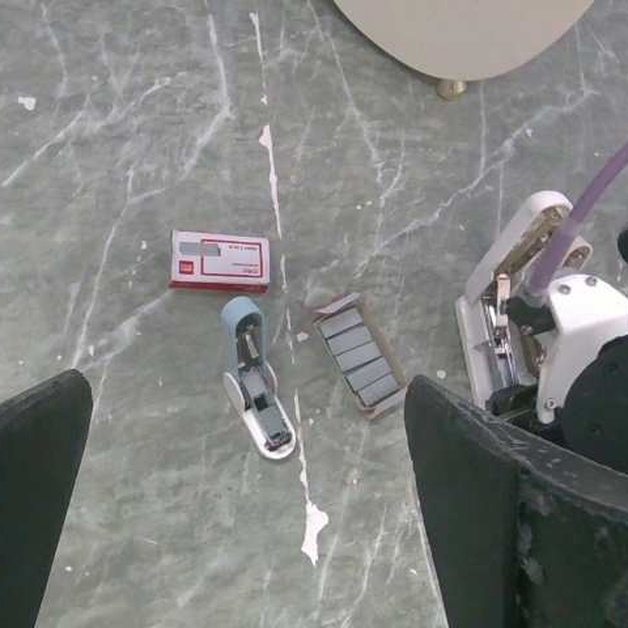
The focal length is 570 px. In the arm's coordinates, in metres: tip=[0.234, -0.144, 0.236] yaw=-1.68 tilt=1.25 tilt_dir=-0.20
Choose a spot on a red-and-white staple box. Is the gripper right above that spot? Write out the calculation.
Red-and-white staple box: pixel (220, 259)
Going straight down, the gripper lands at: (155, 464)
Error right in the image: about 0.030 m
Error up in the image: about 0.137 m
Image right, in the arm's axes = (cos(yaw), sin(yaw)) = (cos(-1.68), sin(-1.68)) = (-0.109, -0.994)
Image up, in the arm's axes = (-sin(yaw), cos(yaw)) = (0.994, -0.109)
Move = error right * image right + error up * image up = 0.030 * (-0.109, -0.994) + 0.137 * (0.994, -0.109) = (0.133, -0.045) m
Goal = tip + move = (0.234, -0.144) + (0.133, -0.045) = (0.367, -0.189) m
Distance to move = sqrt(0.133^2 + (-0.045)^2) = 0.140 m
Lined up (within 0.02 m)? 0.140 >= 0.02, so no
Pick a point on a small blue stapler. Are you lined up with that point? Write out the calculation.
Small blue stapler: pixel (258, 391)
Going straight down, the gripper lands at: (155, 464)
Error right in the image: about 0.060 m
Error up in the image: about 0.047 m
Image right, in the arm's axes = (cos(yaw), sin(yaw)) = (cos(-1.68), sin(-1.68)) = (-0.109, -0.994)
Image up, in the arm's axes = (-sin(yaw), cos(yaw)) = (0.994, -0.109)
Move = error right * image right + error up * image up = 0.060 * (-0.109, -0.994) + 0.047 * (0.994, -0.109) = (0.040, -0.065) m
Goal = tip + move = (0.234, -0.144) + (0.040, -0.065) = (0.274, -0.209) m
Distance to move = sqrt(0.040^2 + (-0.065)^2) = 0.076 m
Lined up (within 0.02 m)? 0.076 >= 0.02, so no
